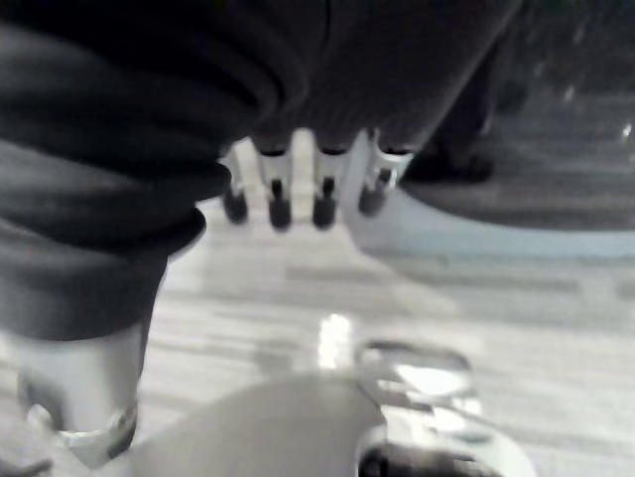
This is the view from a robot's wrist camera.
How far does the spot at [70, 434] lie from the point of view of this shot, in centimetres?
7.1 centimetres
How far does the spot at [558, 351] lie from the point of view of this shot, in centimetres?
19.9 centimetres
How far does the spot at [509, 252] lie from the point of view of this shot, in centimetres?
16.2 centimetres
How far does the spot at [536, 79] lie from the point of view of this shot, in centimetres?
13.5 centimetres
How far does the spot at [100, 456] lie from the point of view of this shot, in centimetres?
7.8 centimetres
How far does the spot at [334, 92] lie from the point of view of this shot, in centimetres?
6.1 centimetres
